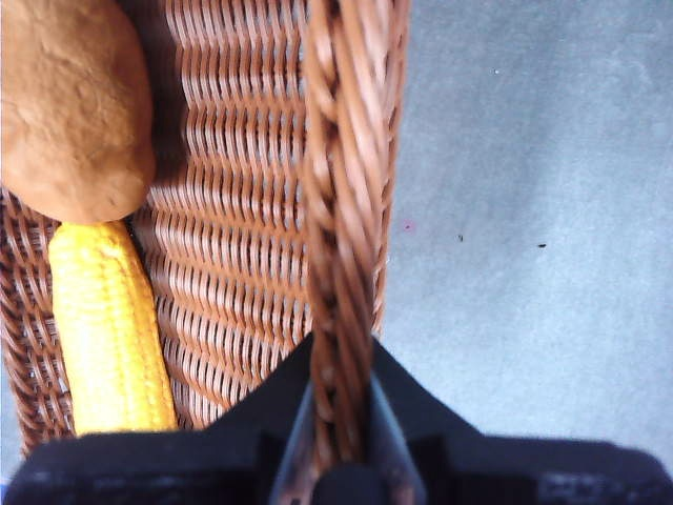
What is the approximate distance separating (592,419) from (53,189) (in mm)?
347

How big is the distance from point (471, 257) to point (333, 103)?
25.8 centimetres

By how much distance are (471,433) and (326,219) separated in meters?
0.048

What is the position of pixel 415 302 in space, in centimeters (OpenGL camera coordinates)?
(5.1, -3.7, -34.0)

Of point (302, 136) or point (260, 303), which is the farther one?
point (260, 303)

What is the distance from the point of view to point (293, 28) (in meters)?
0.163

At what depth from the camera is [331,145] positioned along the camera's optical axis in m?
0.094

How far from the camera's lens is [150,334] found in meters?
0.215

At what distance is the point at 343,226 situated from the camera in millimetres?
95

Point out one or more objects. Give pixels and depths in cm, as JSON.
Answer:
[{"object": "basket", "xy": [252, 189], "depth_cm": 18.4}, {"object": "potato", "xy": [68, 105], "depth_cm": 16.6}, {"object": "yellow corn cob", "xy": [111, 337], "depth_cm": 20.2}]

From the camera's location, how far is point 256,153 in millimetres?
180

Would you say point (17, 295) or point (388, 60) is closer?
point (388, 60)

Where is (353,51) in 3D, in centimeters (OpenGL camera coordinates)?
(0.2, 3.7, -8.8)

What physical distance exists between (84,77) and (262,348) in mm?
119

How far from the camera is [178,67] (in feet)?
0.636

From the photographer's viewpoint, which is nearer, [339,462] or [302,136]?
[339,462]

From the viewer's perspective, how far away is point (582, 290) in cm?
32.3

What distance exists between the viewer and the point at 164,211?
0.213 metres
